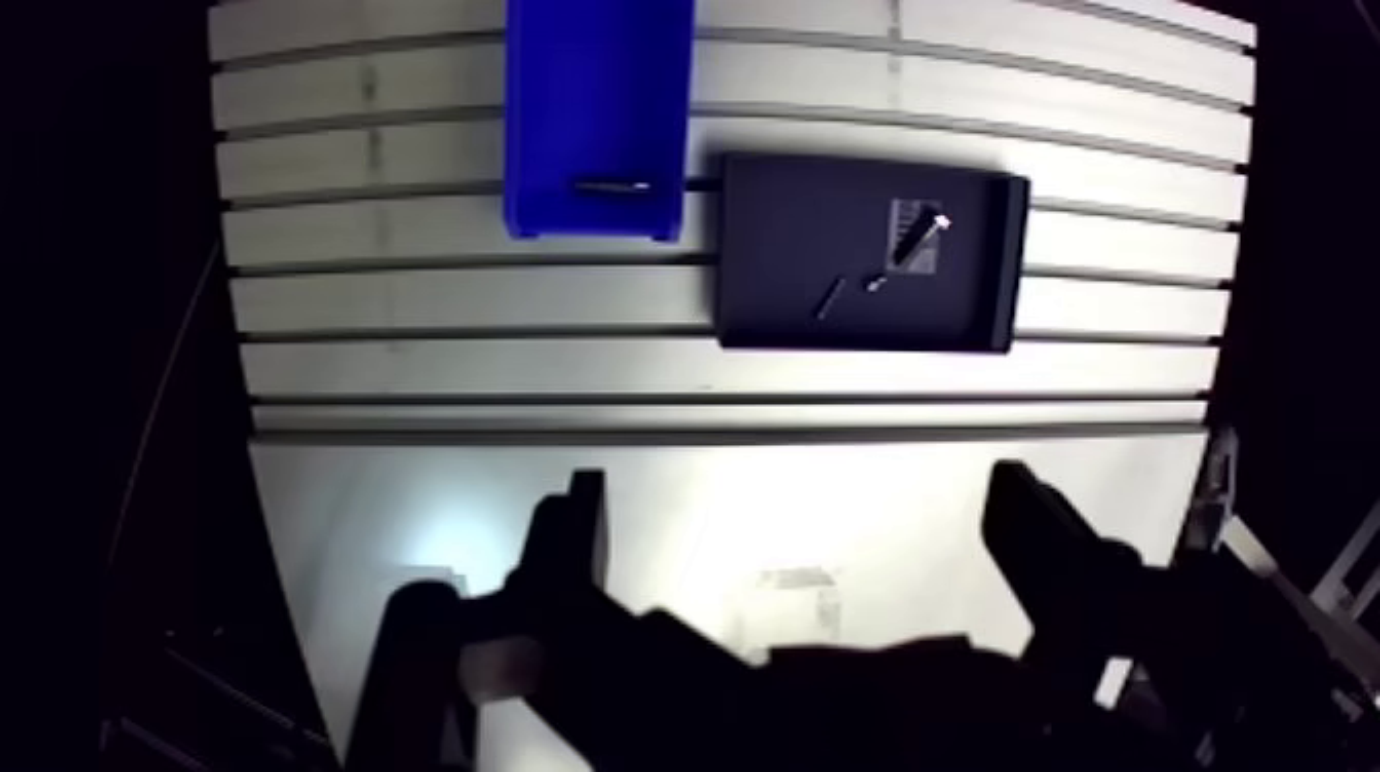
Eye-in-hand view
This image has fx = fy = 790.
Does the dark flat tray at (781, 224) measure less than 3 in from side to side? No.
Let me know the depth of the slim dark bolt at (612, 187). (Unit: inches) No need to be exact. About 19 in from the camera.
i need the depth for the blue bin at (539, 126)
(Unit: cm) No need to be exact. Maybe 48 cm.
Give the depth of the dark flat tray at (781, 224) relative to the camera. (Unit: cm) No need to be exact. About 51 cm from the camera.
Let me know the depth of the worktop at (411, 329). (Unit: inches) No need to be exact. Roughly 21 in.
